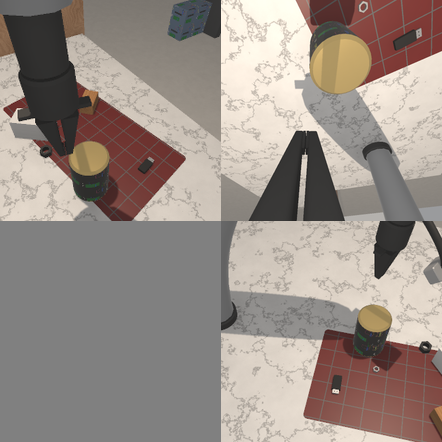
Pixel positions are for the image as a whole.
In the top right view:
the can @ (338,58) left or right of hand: right
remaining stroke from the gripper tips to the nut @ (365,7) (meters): 0.17
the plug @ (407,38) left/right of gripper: right
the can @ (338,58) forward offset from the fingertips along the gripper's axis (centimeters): 7
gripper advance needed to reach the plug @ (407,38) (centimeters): 17
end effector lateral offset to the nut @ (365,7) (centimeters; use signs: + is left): -8
